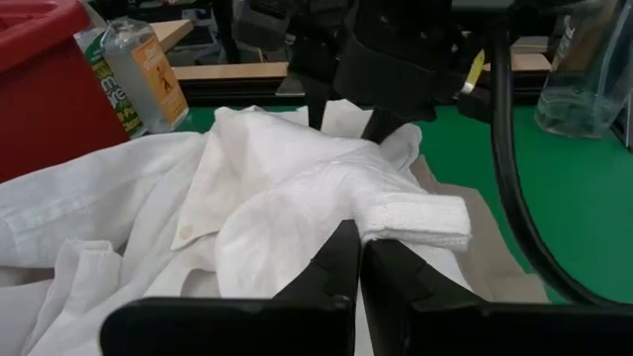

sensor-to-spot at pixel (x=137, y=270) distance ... 0.20 metres
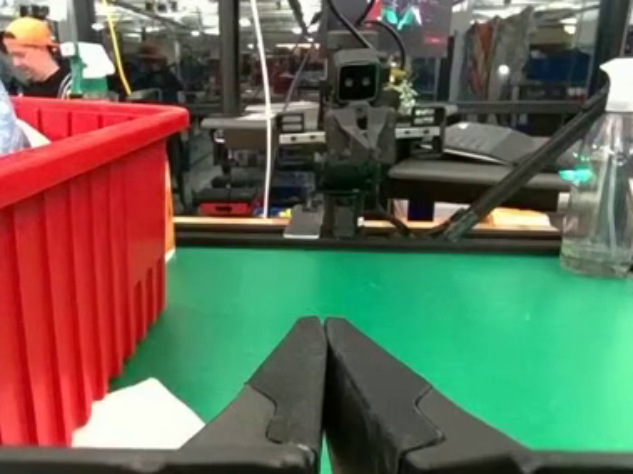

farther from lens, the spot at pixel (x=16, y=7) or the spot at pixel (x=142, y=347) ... The spot at pixel (x=16, y=7)
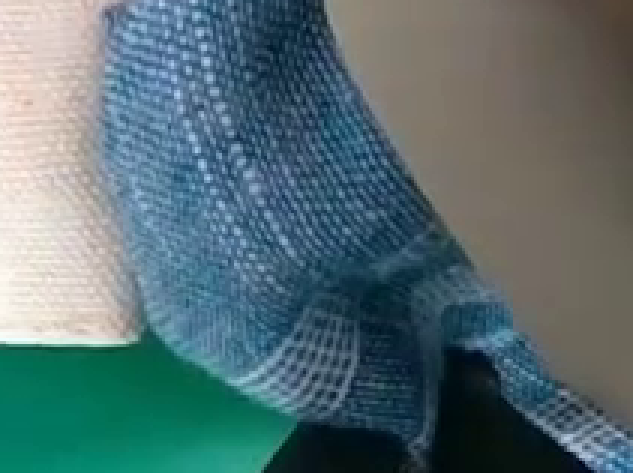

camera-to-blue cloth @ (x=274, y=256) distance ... 0.09 metres
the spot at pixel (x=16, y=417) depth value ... 0.10 metres
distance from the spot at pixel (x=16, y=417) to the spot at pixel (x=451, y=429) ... 0.04 metres
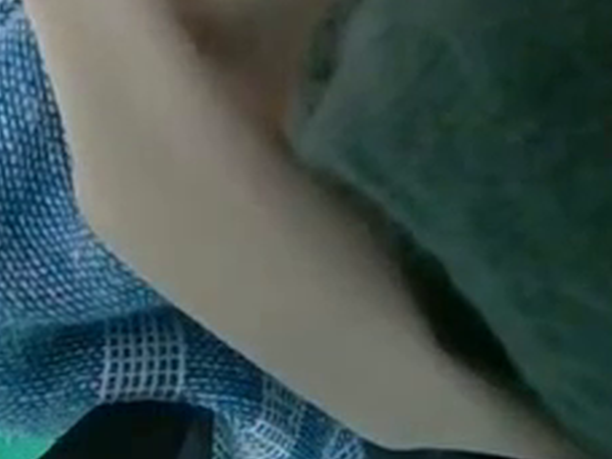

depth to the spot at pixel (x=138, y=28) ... 0.08 metres
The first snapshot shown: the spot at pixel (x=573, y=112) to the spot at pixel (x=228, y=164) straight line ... 0.40 metres
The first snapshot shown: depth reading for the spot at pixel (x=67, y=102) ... 0.28 metres
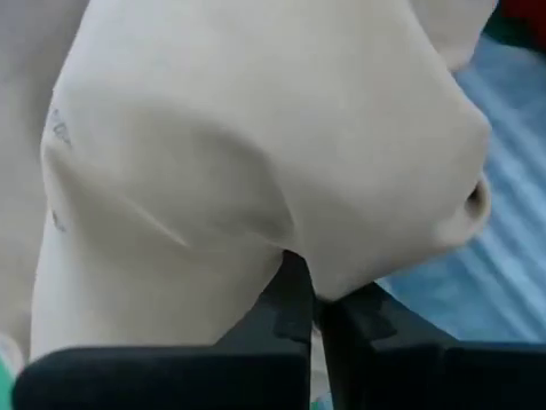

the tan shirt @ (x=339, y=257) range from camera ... 0.08 metres
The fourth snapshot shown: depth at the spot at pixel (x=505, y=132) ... 0.06 metres
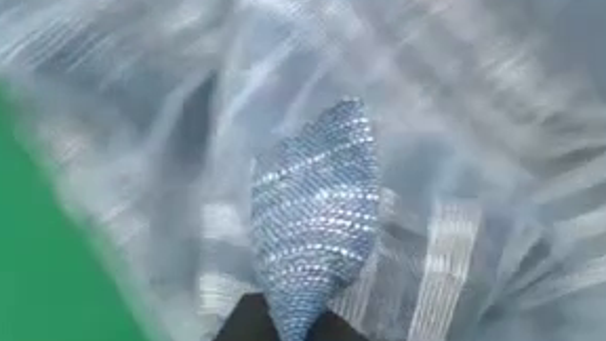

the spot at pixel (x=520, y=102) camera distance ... 0.31 metres
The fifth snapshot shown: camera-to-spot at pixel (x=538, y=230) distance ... 0.26 metres
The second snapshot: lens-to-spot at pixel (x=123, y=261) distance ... 0.41 metres
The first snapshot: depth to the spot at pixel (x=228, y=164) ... 0.24 metres
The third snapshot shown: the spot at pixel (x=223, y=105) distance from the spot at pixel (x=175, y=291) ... 0.02 metres
